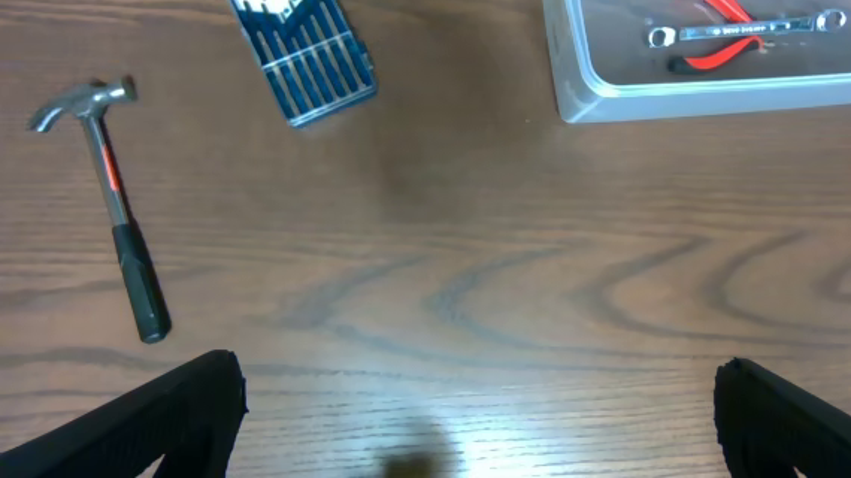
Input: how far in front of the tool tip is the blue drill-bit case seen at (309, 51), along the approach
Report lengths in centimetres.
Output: Around 29.4 cm forward.
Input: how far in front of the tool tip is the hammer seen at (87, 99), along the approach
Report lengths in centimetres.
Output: Around 26.3 cm forward.
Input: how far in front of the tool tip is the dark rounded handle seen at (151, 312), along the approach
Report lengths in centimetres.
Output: Around 18.5 cm forward.
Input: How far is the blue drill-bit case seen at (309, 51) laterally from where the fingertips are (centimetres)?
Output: Something like 12.4 cm to the left.
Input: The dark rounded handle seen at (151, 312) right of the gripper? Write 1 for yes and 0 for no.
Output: 0
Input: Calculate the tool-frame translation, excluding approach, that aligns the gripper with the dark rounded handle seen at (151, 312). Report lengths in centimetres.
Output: To center the dark rounded handle seen at (151, 312) on the tool axis, the gripper moves 21.8 cm to the left and 13.0 cm down.
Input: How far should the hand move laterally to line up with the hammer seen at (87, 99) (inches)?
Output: 10.8 in to the left to line up with the hammer seen at (87, 99).
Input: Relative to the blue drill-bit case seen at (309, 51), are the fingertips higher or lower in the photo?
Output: The fingertips are lower in the photo.
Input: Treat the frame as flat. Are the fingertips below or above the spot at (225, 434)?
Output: The fingertips appear above the spot at (225, 434) in the frame.
